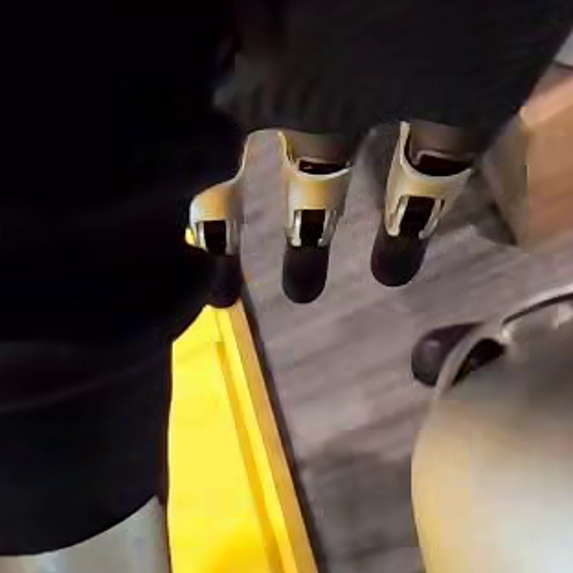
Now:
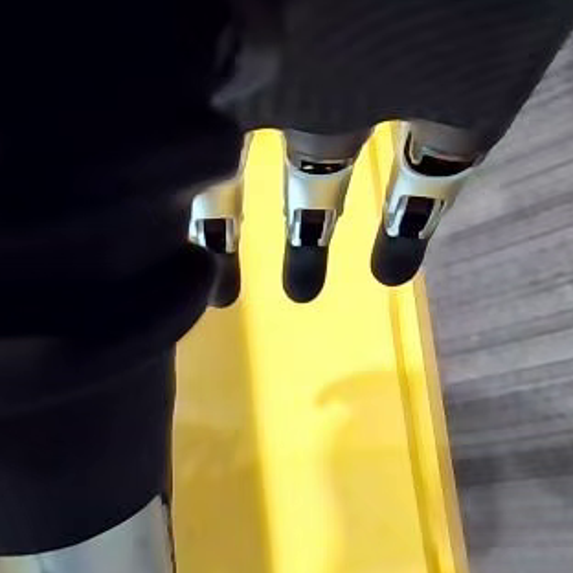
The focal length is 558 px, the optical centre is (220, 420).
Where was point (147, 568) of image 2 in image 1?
on the gripper
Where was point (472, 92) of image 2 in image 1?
on the gripper
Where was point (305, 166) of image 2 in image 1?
on the gripper
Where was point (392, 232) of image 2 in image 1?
on the gripper
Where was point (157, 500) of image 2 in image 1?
on the gripper
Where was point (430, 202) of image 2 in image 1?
on the gripper
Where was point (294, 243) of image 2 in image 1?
on the gripper
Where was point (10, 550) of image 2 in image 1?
on the gripper
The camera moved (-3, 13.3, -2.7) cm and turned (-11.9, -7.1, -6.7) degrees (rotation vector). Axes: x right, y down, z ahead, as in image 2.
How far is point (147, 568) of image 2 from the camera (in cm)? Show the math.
In image 1: it moves with the camera, so can't triangulate
Estimated depth ≈ 7.3 cm
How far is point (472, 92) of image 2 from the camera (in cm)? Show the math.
In image 1: it moves with the camera, so can't triangulate
Estimated depth ≈ 6.4 cm
